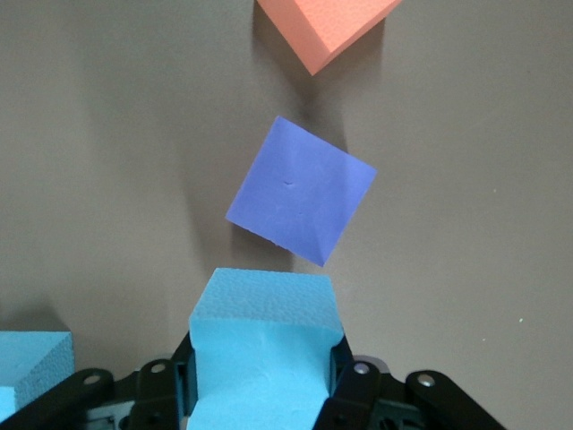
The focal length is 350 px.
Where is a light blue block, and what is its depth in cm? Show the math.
Position in the image: (267, 327)
Edge pixels: (195, 348), (330, 352)
Apparent span = sqrt((330 - 195)^2 + (352 - 348)^2) = 135 px
Physical span: about 5.1 cm
Depth = focal length * physical span / apparent span = 350 * 5.1 / 135 = 13.2 cm
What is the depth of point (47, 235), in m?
0.235
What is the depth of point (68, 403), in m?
0.095
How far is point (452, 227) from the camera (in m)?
0.256
